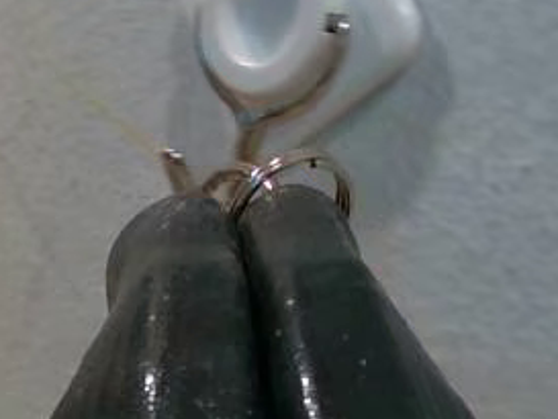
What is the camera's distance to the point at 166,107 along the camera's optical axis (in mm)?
168

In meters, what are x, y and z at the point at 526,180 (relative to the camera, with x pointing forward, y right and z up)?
(0.118, 0.033, 0.004)

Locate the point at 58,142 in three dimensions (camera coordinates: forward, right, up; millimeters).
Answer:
(202, -55, 17)

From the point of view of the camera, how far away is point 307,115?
0.457 feet

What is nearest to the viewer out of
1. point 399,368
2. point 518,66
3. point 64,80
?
point 399,368

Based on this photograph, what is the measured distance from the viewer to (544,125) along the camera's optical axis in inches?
4.56

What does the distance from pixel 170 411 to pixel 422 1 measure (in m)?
0.086

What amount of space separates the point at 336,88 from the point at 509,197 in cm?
3.3

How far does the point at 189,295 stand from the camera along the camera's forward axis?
7.0cm

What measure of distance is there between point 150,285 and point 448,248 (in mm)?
64

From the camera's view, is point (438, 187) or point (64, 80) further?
point (64, 80)

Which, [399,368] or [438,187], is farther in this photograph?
[438,187]

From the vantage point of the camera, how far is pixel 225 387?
0.207ft

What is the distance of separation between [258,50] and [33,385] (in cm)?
11.7

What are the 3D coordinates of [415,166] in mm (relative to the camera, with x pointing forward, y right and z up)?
(128, 20, 7)

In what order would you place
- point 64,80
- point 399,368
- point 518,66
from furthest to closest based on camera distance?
point 64,80 → point 518,66 → point 399,368

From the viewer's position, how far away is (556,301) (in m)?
0.116

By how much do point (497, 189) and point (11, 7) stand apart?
15.2 cm

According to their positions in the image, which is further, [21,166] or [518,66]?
[21,166]

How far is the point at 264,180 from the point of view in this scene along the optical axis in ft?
0.405

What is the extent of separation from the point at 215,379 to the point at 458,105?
0.073 meters

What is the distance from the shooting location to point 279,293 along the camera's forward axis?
0.075 m

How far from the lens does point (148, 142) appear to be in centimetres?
17.4
